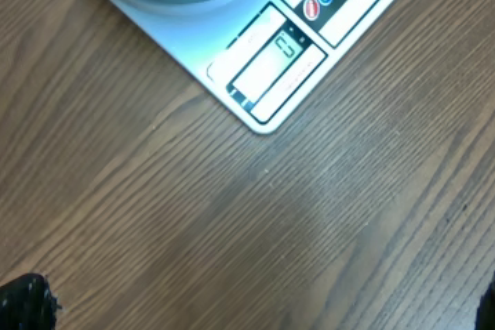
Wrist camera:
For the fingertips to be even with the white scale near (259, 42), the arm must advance 24 cm.
